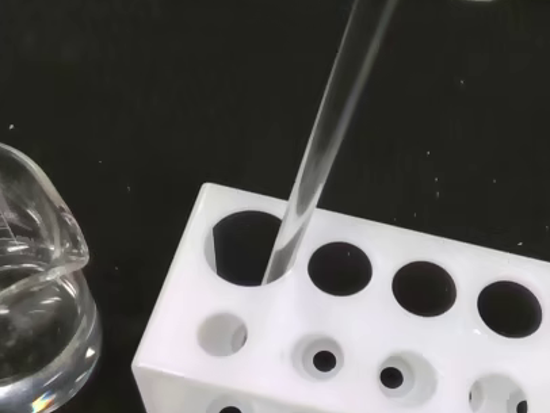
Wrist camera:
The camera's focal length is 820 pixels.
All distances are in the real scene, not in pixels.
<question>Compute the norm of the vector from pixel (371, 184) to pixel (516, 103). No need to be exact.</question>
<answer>roughly 0.10 meters</answer>
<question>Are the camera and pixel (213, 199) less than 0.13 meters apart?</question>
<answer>no</answer>
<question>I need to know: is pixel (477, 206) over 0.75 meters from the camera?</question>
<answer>no</answer>
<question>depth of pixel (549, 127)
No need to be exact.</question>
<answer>It's 0.42 meters away.</answer>
